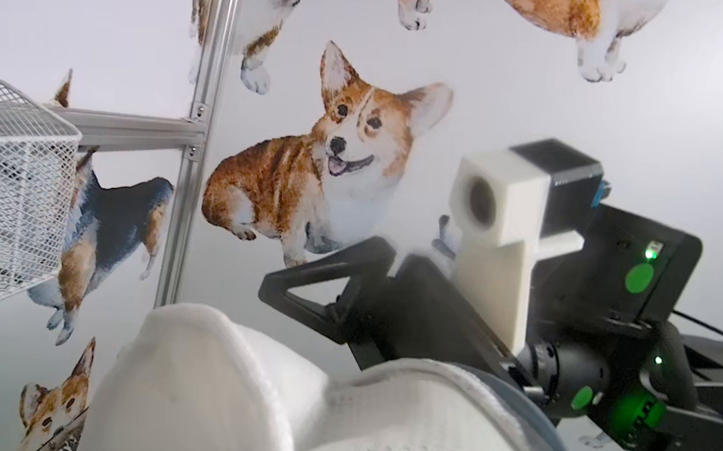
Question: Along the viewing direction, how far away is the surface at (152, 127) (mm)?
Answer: Seen from the camera, the surface at (152, 127) lies at a depth of 551 mm.

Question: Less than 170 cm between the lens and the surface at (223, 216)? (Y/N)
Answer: Y

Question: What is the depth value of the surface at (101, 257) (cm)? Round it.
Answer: The range from the camera to the surface at (101, 257) is 56 cm.

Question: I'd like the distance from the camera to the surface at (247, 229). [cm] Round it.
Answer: The depth of the surface at (247, 229) is 76 cm.

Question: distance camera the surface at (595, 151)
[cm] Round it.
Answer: From where the picture was taken, the surface at (595, 151) is about 70 cm away.

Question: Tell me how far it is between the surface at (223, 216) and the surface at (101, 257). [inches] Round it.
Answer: Taking depth into account, the surface at (223, 216) and the surface at (101, 257) are 9 in apart.

